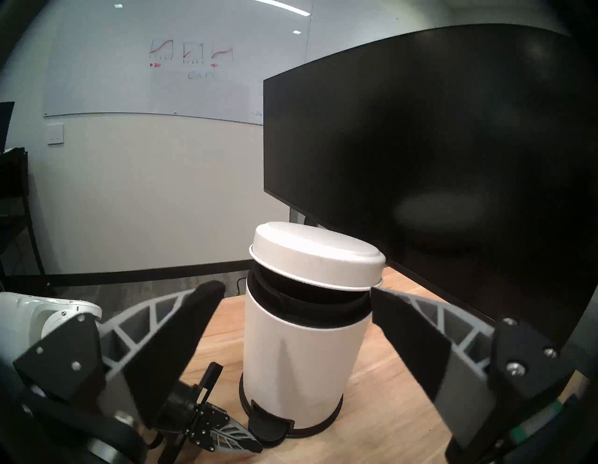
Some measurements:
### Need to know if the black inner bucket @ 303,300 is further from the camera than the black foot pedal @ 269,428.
no

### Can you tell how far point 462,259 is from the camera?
about 27.3 cm

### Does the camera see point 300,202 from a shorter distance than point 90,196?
yes

